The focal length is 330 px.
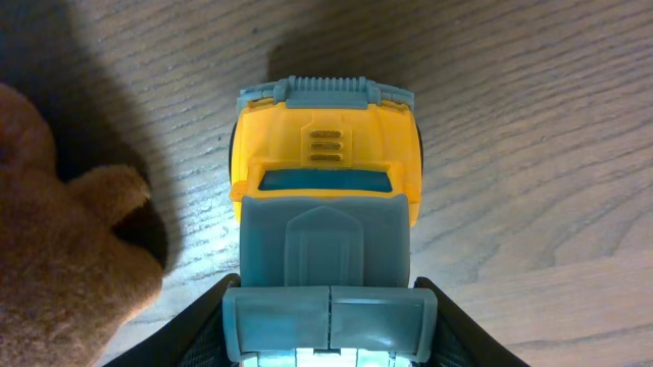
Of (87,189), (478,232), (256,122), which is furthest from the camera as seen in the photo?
(478,232)

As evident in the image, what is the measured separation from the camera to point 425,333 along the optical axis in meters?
0.073

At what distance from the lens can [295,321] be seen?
0.072 metres

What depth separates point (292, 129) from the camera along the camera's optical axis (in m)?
0.090

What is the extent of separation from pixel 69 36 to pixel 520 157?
0.180 meters

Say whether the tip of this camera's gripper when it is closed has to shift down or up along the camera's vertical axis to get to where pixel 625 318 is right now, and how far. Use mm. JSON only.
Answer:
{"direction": "down", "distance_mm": 35}

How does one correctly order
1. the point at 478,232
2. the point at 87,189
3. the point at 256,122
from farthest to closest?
the point at 478,232 → the point at 87,189 → the point at 256,122

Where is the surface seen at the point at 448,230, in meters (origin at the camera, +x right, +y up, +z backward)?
(0.056, -0.022, -0.149)

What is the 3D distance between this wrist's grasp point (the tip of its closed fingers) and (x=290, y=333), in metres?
0.023

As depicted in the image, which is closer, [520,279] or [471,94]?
[471,94]

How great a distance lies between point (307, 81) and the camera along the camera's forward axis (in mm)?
95

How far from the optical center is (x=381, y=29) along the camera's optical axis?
11.8cm

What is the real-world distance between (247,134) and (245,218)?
0.084 ft

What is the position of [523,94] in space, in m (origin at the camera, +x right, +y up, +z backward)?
(0.077, 0.034, -0.127)

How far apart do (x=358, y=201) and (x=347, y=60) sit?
6.6 centimetres

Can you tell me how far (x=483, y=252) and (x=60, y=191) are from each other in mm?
175

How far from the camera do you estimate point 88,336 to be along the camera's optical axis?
0.110m

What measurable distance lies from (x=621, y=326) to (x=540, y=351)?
0.042 m

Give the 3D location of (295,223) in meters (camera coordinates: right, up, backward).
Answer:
(-0.006, -0.010, -0.077)

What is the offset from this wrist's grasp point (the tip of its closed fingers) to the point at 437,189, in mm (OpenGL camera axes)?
(49, 32, -47)

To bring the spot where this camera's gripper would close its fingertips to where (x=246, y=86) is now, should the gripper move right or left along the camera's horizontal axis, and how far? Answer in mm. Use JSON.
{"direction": "left", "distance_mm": 29}

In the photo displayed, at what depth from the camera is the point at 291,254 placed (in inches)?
3.00

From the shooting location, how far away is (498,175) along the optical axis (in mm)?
139

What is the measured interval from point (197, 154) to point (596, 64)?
158 mm

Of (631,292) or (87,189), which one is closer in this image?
(87,189)

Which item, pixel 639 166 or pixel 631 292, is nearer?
pixel 639 166

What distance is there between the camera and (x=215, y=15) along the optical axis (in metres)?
0.116
